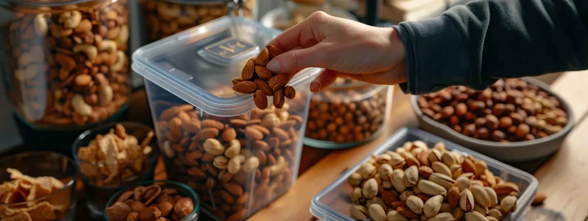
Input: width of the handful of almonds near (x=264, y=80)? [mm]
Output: 59 millimeters, roughly.
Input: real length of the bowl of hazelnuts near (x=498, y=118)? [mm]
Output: It's 214 millimeters long.
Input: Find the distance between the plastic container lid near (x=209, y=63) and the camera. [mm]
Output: Looks like 863 millimeters.
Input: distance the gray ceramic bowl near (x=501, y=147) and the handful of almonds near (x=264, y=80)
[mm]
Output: Straight line: 358 millimeters.
